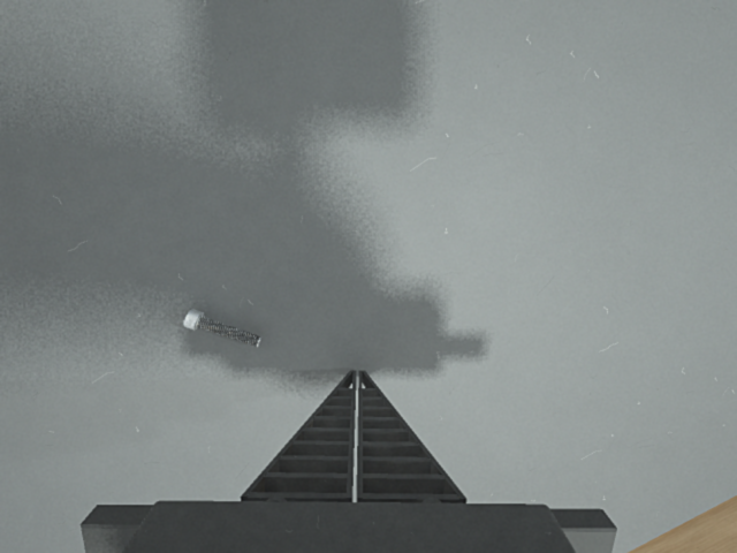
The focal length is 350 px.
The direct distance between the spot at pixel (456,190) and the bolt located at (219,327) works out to 11 cm.
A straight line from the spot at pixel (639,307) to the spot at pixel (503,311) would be 6 cm long.
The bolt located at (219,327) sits 14 cm from the camera.
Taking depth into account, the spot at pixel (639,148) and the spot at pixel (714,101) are 3 cm apart.
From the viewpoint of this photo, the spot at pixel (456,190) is 14 cm away.
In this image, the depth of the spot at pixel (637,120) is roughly 14 cm.
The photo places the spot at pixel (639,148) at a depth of 14 cm.
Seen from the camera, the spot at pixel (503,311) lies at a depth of 15 cm.
